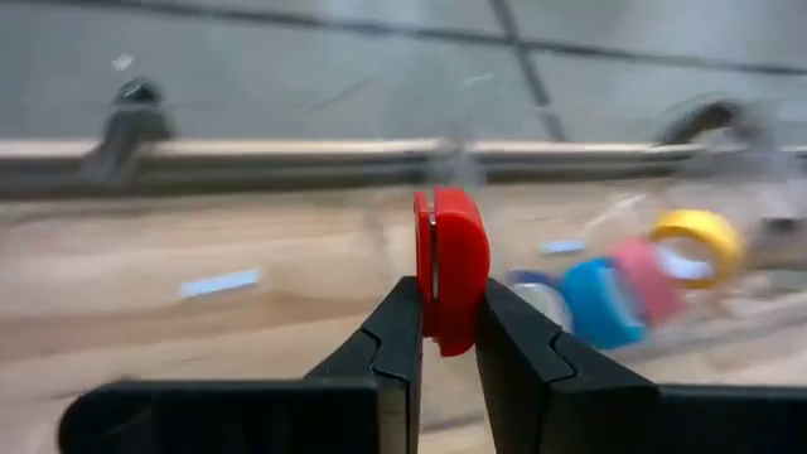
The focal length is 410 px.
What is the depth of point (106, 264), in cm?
23.5
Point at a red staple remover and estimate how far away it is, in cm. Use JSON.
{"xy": [450, 267], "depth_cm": 9.2}
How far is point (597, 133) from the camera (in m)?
0.416
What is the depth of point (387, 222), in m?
0.301
